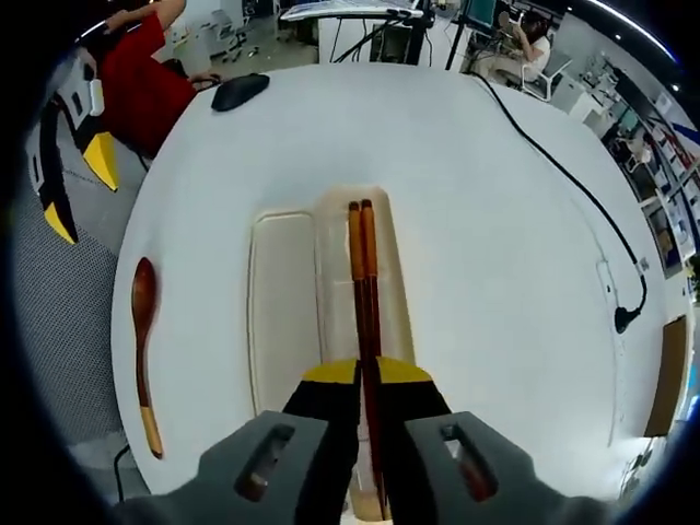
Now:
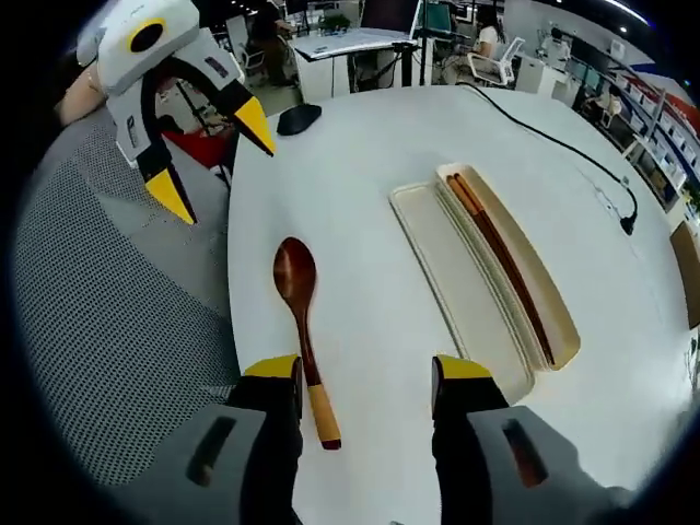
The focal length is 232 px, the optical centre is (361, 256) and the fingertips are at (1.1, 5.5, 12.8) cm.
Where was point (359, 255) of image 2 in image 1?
[195, 293]
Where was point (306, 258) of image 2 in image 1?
[151, 284]
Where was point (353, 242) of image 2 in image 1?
[196, 275]
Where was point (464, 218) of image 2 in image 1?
[333, 282]
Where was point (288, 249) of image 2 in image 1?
[141, 269]
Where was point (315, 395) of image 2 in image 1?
[145, 415]
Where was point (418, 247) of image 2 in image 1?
[252, 305]
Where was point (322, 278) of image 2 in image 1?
[162, 307]
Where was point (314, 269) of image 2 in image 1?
[154, 298]
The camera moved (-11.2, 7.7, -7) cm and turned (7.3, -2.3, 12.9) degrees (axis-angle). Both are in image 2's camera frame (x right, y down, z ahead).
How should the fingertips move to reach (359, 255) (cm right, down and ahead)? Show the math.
In image 1: (195, 293)
Lens distortion: too large to triangulate
Estimated depth ≈ 21.5 cm
Right of the camera = (x - centre x) × depth / focal length = (359 - 361) × 21.5 / 232 = -0.2 cm
Down from the camera = (y - centre y) × depth / focal length = (255 - 256) × 21.5 / 232 = -0.1 cm
Offset = (right, down, depth) - fingertips = (-0.2, -0.1, 21.5) - (1.1, 5.5, 12.8) = (-1.3, -5.6, 8.7) cm
Between the fingers? no
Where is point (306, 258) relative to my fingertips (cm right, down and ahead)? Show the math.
In image 1: (151, 284)
Lens distortion: too large to triangulate
Estimated depth ≈ 20.2 cm
Right of the camera = (x - centre x) × depth / focal length = (306 - 361) × 20.2 / 232 = -4.8 cm
Down from the camera = (y - centre y) × depth / focal length = (258 - 256) × 20.2 / 232 = 0.2 cm
Offset = (right, down, depth) - fingertips = (-4.8, 0.2, 20.2) - (1.1, 5.5, 12.8) = (-5.9, -5.3, 7.4) cm
Between the fingers? no
